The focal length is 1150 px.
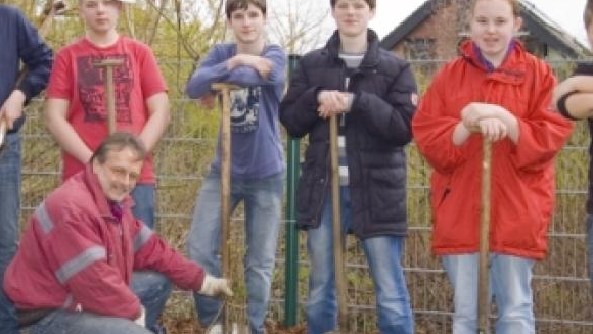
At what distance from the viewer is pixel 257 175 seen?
617cm

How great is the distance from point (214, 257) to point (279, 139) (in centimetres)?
75

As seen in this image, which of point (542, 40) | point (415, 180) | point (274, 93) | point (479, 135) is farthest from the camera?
point (542, 40)

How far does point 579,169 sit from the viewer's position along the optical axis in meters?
7.19

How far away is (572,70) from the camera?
7.06m

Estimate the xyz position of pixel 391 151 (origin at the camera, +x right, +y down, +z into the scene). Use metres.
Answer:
(0.48, -0.08, 5.84)

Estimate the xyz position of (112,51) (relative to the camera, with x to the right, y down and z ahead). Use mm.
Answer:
(-977, -615, 6073)

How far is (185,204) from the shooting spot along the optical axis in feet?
25.4

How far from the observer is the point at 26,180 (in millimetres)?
7969

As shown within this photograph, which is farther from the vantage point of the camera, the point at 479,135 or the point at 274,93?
the point at 274,93

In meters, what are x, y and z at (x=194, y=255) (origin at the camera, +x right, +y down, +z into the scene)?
(-0.56, 0.49, 6.26)

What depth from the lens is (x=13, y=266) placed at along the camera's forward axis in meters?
5.63

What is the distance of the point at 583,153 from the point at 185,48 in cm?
339

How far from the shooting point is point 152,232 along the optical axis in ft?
19.3

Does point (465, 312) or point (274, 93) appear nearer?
point (465, 312)

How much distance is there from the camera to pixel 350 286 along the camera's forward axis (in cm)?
753

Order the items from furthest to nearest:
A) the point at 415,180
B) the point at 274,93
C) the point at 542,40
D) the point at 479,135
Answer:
the point at 542,40 > the point at 415,180 > the point at 274,93 > the point at 479,135

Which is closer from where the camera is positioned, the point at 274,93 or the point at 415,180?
the point at 274,93

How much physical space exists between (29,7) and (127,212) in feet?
17.4

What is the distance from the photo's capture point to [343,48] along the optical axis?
5.99 meters

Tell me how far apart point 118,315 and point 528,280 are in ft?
6.33

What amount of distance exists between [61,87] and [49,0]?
14.7 feet

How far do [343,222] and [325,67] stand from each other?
0.81 meters
